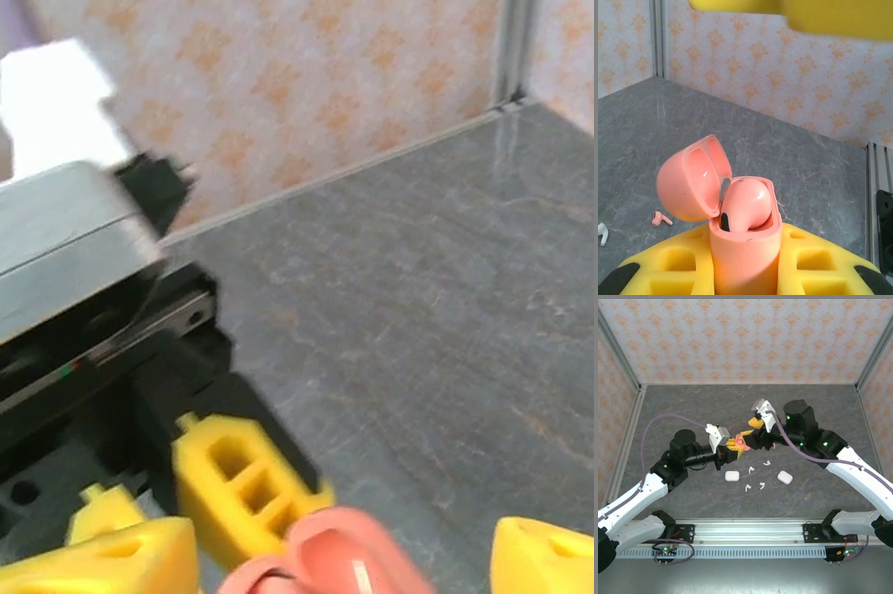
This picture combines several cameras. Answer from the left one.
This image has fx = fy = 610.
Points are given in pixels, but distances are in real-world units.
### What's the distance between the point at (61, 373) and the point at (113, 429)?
About 0.021 metres.

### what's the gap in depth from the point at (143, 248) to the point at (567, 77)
About 0.646 metres.

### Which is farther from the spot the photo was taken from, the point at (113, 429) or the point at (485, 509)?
The point at (485, 509).

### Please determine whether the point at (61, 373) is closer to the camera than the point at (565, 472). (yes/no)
Yes.

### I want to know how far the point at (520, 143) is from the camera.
About 0.721 metres.

